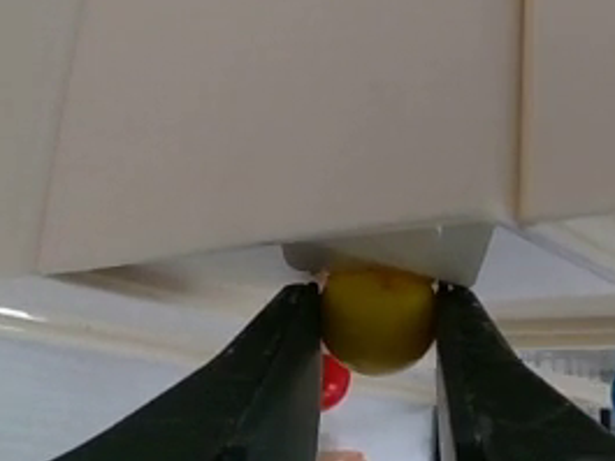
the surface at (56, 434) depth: 234 mm
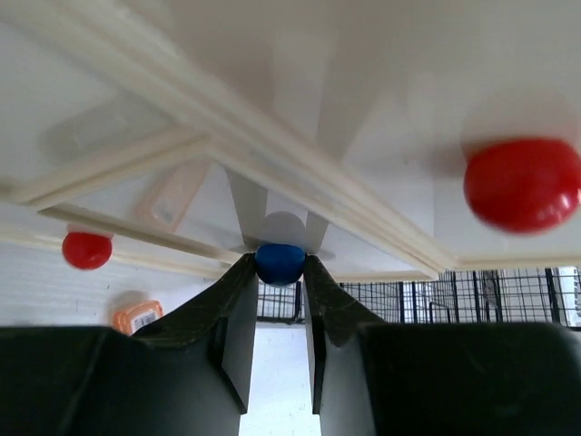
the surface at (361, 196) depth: 83 mm
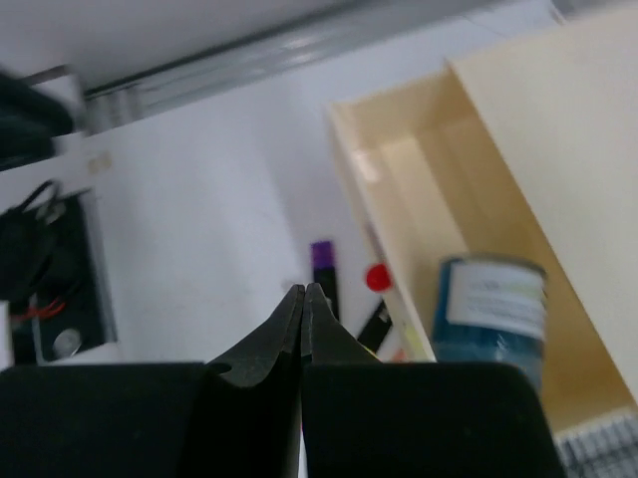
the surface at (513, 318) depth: 220 mm
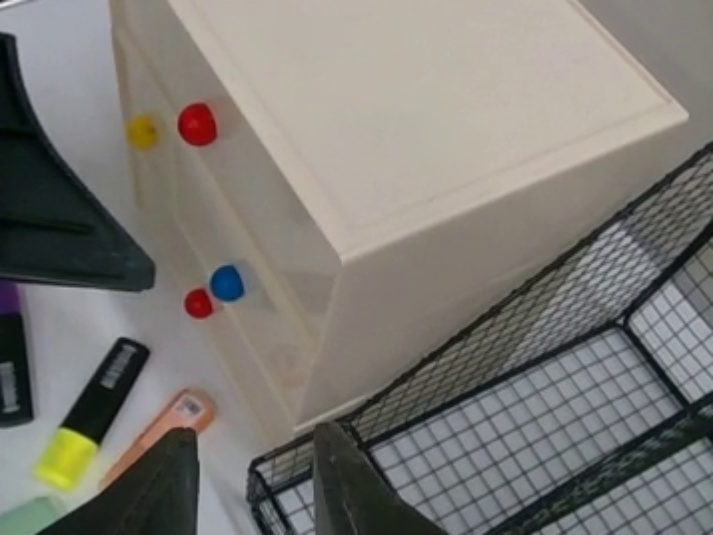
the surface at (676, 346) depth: 568 mm
